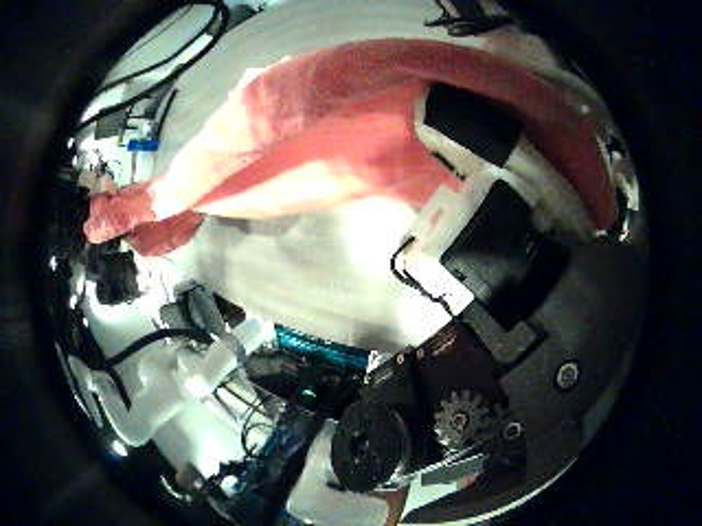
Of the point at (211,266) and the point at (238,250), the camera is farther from the point at (211,266).
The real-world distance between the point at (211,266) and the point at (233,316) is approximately 1745 mm.
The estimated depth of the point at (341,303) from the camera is 299 mm.
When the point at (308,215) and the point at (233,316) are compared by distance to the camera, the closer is the point at (308,215).
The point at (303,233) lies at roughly 285 mm from the camera.
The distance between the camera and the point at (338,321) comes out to 312 mm.
